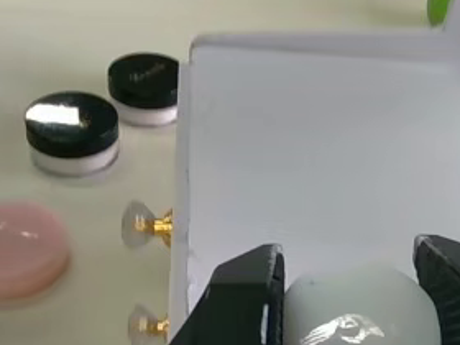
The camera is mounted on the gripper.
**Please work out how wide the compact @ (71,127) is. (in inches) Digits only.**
2.0

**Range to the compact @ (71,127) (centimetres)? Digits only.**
36.8

